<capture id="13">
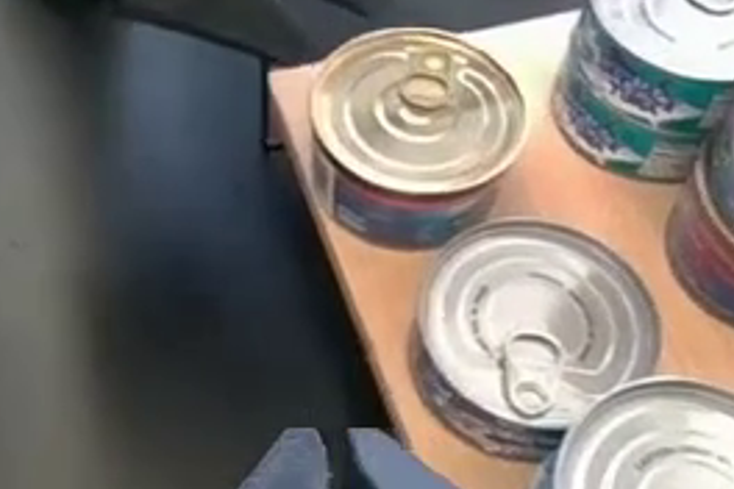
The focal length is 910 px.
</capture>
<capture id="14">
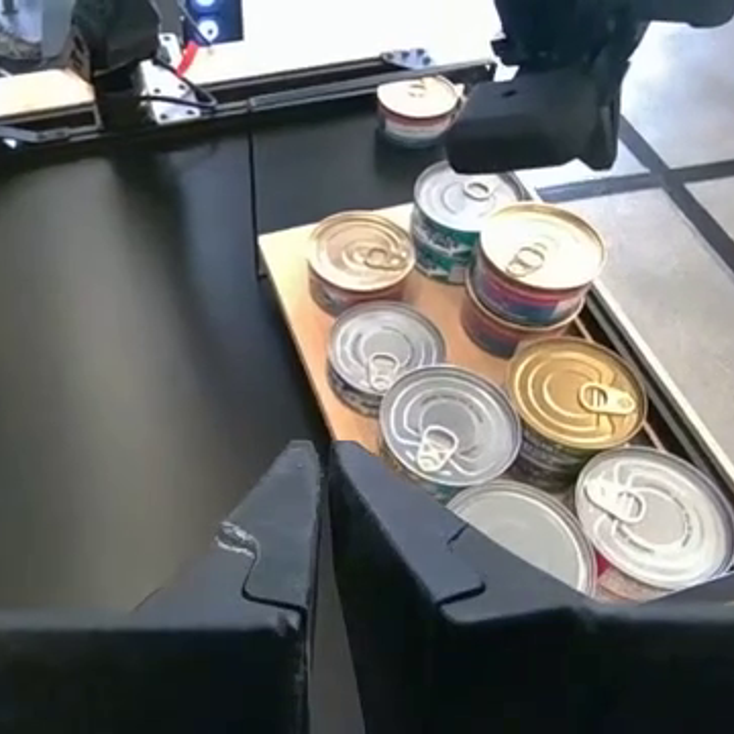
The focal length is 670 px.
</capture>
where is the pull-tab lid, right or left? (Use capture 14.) right
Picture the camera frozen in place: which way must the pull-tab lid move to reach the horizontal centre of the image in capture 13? left
